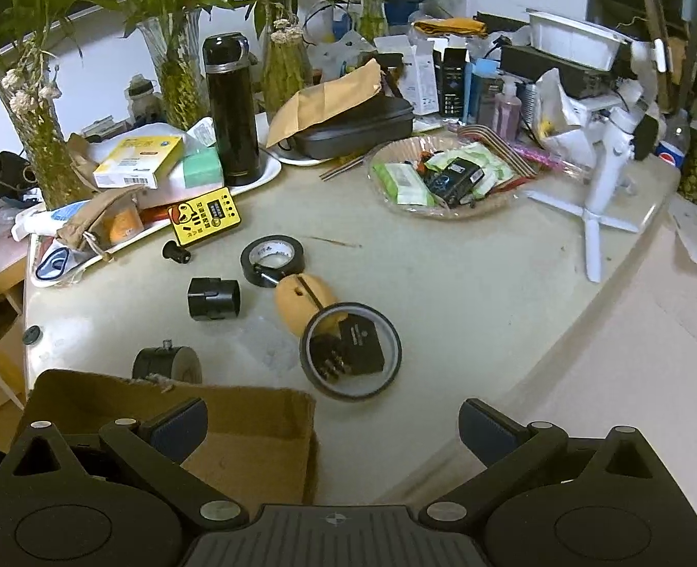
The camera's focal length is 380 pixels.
<question>The open cardboard box @ (x=247, y=435) is how far from the camera?</question>
<answer>28 centimeters.</answer>
<question>Quick one: depth of the small black wheel @ (x=168, y=365)?</question>
<answer>27 centimeters.</answer>
<question>Give the depth of the orange pouch @ (x=299, y=301) relative to the camera.</question>
<answer>35 centimeters.</answer>
<question>How far does the camera sit from the surface at (x=636, y=139)?</question>
<answer>72 centimeters.</answer>
<question>Length of the straight line joining the open cardboard box @ (x=247, y=435) and the small black wheel @ (x=168, y=365)?</question>
<answer>8 centimeters.</answer>
<question>How far off is the black cylinder @ (x=214, y=299) from the orange pouch @ (x=299, y=301)?</question>
<answer>9 centimeters.</answer>
<question>Find out if the black cylinder @ (x=214, y=299) is farther than 30 centimeters from the camera
True or false?</question>
<answer>True.</answer>
<question>Distance of the surface at (x=546, y=404) from the lens?</question>
<answer>40 centimeters.</answer>
